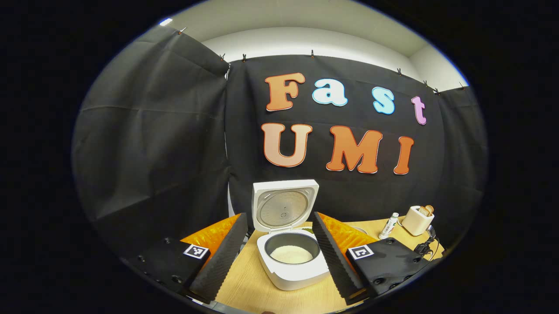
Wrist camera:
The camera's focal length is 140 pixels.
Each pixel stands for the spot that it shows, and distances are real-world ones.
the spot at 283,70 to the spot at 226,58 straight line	0.557 m
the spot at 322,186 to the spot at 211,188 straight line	0.719 m
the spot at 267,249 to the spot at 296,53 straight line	1.390 m
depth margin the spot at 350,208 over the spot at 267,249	0.411 m
